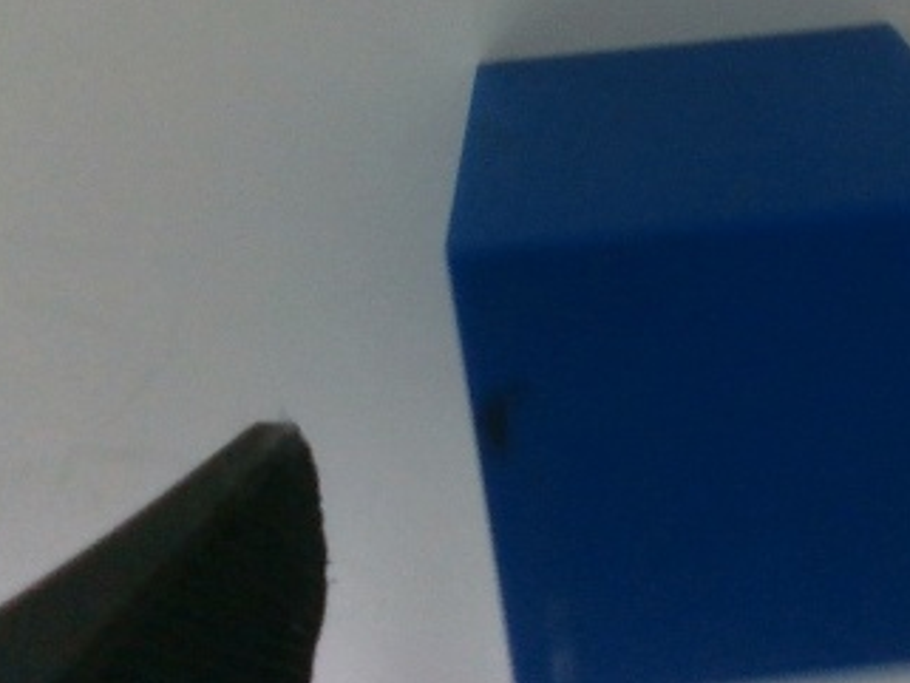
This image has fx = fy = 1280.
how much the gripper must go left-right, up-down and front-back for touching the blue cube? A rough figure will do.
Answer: 0 centimetres to the right, 2 centimetres up, 0 centimetres back.
